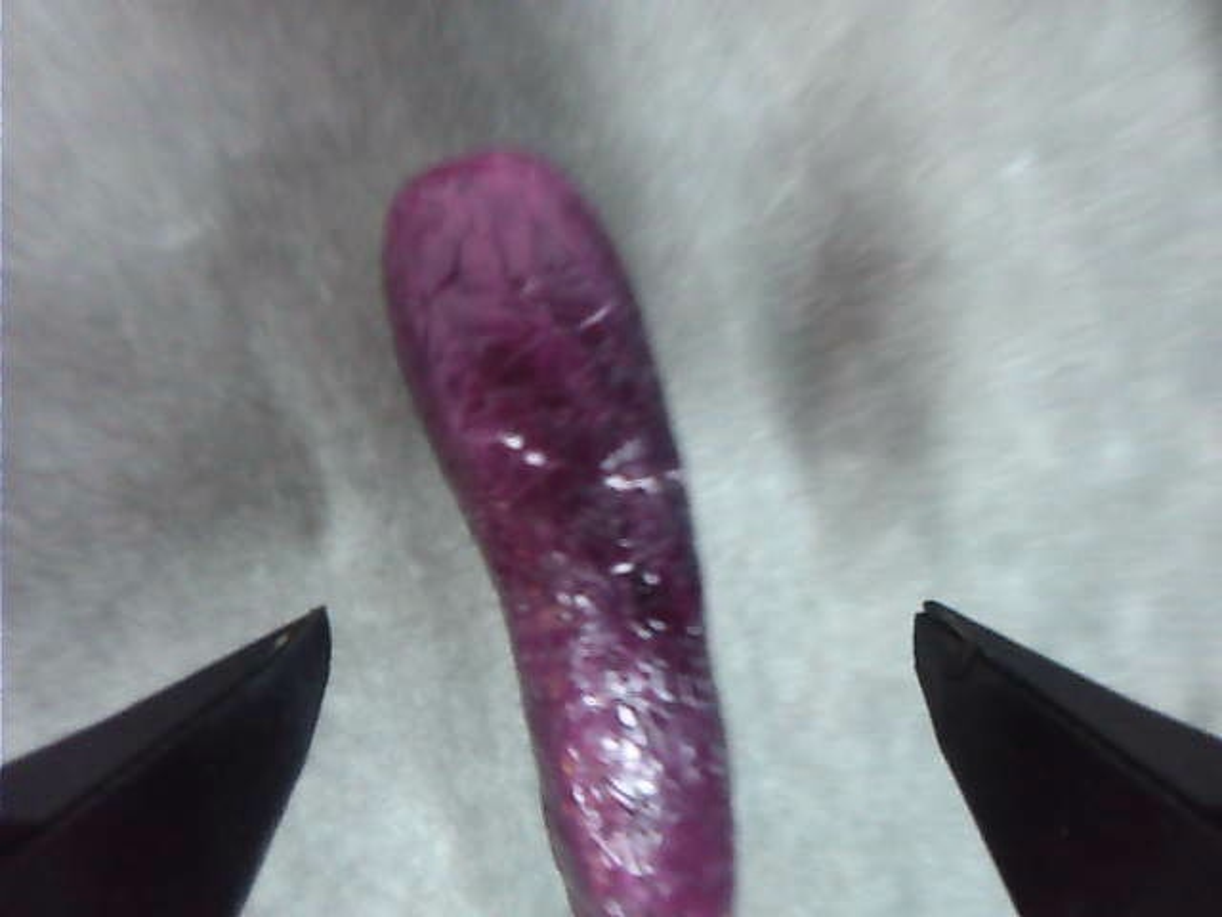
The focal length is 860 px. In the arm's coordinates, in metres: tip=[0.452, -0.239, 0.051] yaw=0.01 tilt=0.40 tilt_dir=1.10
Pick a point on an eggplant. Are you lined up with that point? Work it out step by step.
Eggplant: pixel (575, 553)
Spot straight below the gripper: (624, 634)
Gap right in the image ~ -0.009 m
Gap up in the image ~ 0.013 m
Image right, in the arm's axes = (cos(yaw), sin(yaw)) = (cos(0.01), sin(0.01)) = (1.000, 0.010)
Image up, in the arm's axes = (-sin(yaw), cos(yaw)) = (-0.010, 1.000)
Move = gap right * image right + gap up * image up = -0.009 * (1.000, 0.010) + 0.013 * (-0.010, 1.000) = (-0.009, 0.013) m
Goal = tip + move = (0.452, -0.239) + (-0.009, 0.013) = (0.443, -0.226) m
Length of the move = sqrt((-0.009)**2 + 0.013**2) = 0.016 m
Lined up (within 0.02 m)? 0.016 < 0.02, so yes
